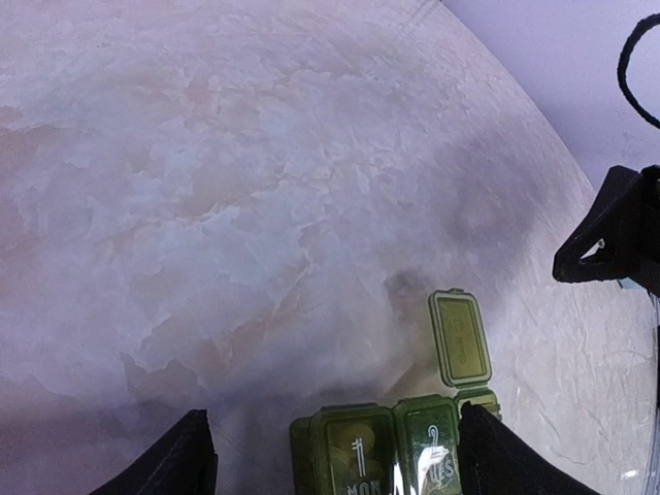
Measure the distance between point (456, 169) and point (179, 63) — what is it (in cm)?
19.0

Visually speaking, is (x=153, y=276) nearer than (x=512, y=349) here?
Yes

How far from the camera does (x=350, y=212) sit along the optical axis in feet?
0.56

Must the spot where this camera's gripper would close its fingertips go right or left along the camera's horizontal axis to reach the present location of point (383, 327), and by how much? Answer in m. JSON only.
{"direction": "right", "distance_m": 0.021}

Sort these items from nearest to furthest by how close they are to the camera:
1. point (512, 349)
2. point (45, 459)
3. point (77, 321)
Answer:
point (45, 459)
point (77, 321)
point (512, 349)

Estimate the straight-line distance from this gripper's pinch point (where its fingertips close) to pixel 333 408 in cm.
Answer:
0.7

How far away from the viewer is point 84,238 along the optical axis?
103mm

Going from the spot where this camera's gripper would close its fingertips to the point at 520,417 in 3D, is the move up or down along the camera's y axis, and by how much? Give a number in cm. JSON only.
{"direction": "down", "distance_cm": 4.3}

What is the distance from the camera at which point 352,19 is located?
28.5 centimetres

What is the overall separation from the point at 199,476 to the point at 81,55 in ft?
0.60

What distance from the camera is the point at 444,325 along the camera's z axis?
0.14m

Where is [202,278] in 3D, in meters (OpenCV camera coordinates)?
(-0.044, 0.011, 0.120)

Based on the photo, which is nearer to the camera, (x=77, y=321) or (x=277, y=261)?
(x=77, y=321)

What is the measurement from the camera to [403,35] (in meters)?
0.33

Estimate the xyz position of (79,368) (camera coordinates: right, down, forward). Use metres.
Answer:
(-0.074, 0.036, 0.086)

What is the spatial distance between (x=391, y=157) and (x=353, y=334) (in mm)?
113

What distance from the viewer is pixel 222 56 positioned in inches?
6.92

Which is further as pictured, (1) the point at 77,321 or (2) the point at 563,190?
(2) the point at 563,190

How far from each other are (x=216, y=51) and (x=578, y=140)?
0.65m

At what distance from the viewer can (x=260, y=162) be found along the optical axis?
0.510 feet

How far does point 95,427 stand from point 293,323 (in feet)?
0.25

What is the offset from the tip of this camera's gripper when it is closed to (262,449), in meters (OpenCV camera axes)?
(-0.023, 0.014, 0.009)

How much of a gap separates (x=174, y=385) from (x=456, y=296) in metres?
0.12

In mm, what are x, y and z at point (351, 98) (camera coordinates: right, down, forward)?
(13, -94, 217)

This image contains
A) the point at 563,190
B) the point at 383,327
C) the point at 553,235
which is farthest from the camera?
the point at 563,190

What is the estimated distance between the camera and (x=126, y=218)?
0.11m

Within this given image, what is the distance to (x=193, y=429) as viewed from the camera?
0.08 m
